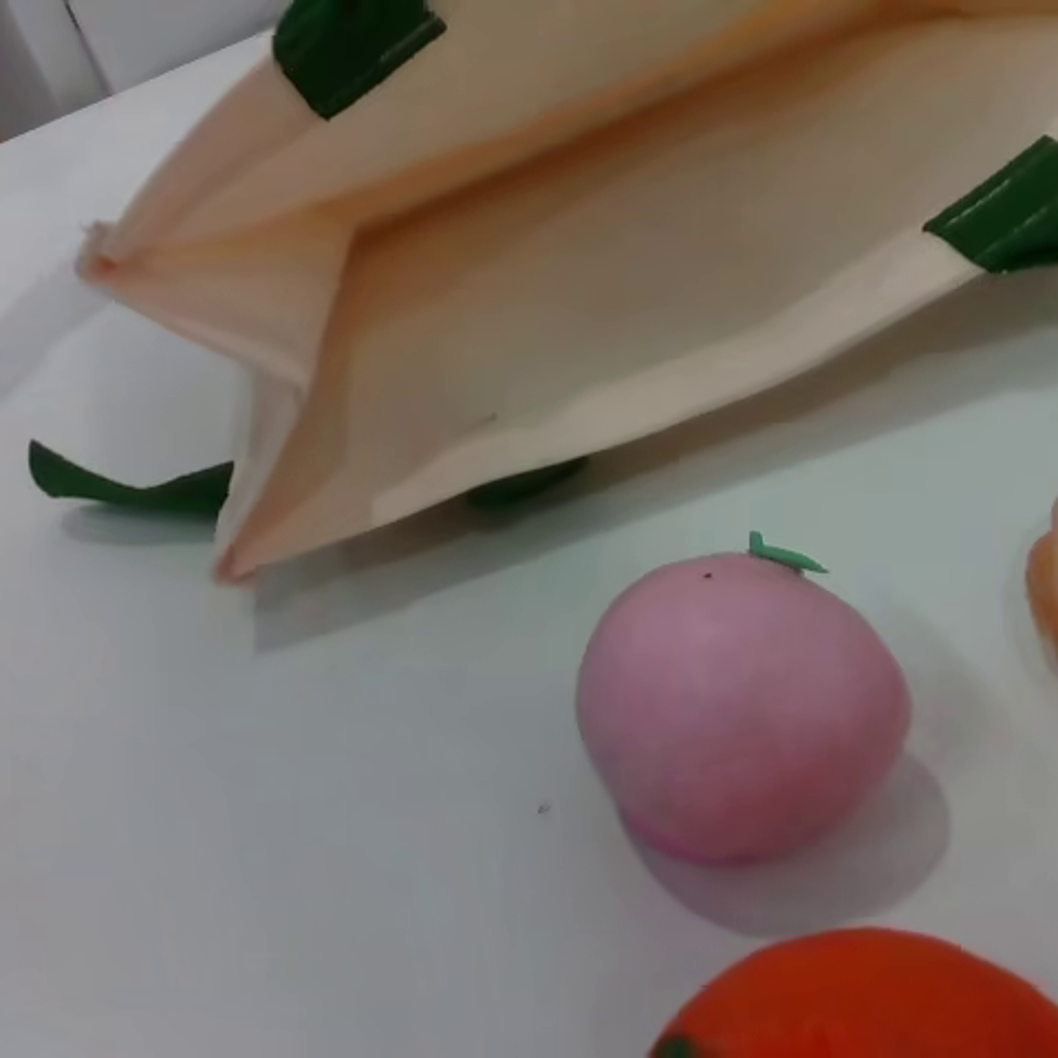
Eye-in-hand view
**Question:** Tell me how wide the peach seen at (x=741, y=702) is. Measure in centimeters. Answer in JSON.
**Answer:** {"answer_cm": 6.3}

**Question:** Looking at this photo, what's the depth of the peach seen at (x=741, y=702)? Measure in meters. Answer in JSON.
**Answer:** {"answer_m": 0.254}

